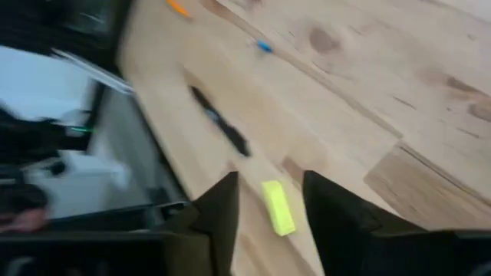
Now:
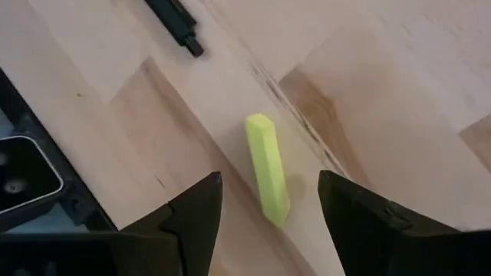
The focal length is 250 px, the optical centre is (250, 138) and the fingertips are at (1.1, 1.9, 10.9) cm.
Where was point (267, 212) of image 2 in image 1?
[275, 228]
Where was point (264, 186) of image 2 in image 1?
[273, 214]
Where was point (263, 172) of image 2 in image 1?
[272, 207]
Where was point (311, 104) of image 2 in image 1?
[296, 173]
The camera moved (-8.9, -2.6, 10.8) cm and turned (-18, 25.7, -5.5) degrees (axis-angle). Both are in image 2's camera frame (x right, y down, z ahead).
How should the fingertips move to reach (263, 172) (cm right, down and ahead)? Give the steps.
In image 1: (272, 207)
Lens distortion: small
Without the rotation = (272, 207) rotated by (18, -25.7, 5.5) degrees = (153, 124)
Disparity in x = 153 − 263 = -110 px
Pixels from centre = 153 − 250 = -97 px
Depth = (focal length × move right − pixels from centre × move ahead) / disparity = (250 × (-8.9) − (-97) × 10.8) / (-110) = (-2225 − (-1047.6)) / (-110) = -1177.4 / (-110) = 10.7 cm
Right of the camera = (x − centre x) × depth / focal length = (263 − 250) × 10.7 / 250 = 0.6 cm
Down from the camera = (y − centre y) × depth / focal length = (172 − 138) × 10.7 / 250 = 1.5 cm
From the fingertips = (right, down, depth) − fingertips = (0.6, 1.5, 10.7) − (1.1, 1.9, 10.9) = (-0.5, -0.4, -0.2) cm
Between the fingers? yes
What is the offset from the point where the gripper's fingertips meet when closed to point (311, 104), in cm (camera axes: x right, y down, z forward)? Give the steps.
In image 1: (296, 173)
Lens distortion: small
Without the rotation = (296, 173) rotated by (18, -25.7, 5.5) degrees = (181, 91)
Disparity in x = 181 − 311 = -130 px
Pixels from centre = 181 − 250 = -69 px
Depth = (focal length × move right − pixels from centre × move ahead) / disparity = (250 × (-8.9) − (-69) × 10.8) / (-130) = (-2225 − (-745.2)) / (-130) = -1479.8 / (-130) = 11.4 cm
Right of the camera = (x − centre x) × depth / focal length = (311 − 250) × 11.4 / 250 = 2.8 cm
Down from the camera = (y − centre y) × depth / focal length = (104 − 138) × 11.4 / 250 = -1.6 cm
From the fingertips = (right, down, depth) − fingertips = (2.8, -1.6, 11.4) − (1.1, 1.9, 10.9) = (1.7, -3.5, 0.5) cm
Between the fingers? no
